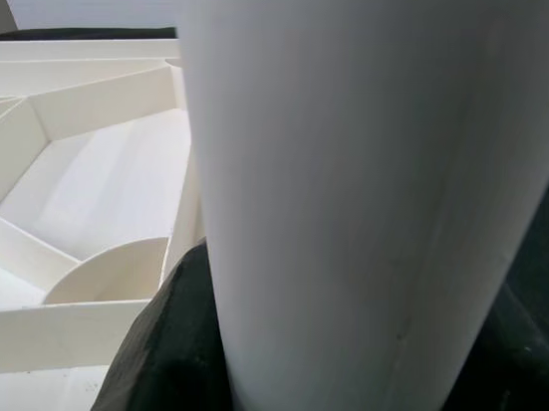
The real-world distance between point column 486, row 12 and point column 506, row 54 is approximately 0.5 centimetres.
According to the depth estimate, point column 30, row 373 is 13.7 centimetres from the camera.
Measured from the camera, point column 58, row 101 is 24.1 centimetres away.
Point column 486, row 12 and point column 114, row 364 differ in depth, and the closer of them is point column 486, row 12.
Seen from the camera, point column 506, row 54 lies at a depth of 3.8 centimetres.
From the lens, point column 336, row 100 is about 4.1 centimetres away.
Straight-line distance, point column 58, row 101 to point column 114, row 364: 22.8 centimetres.
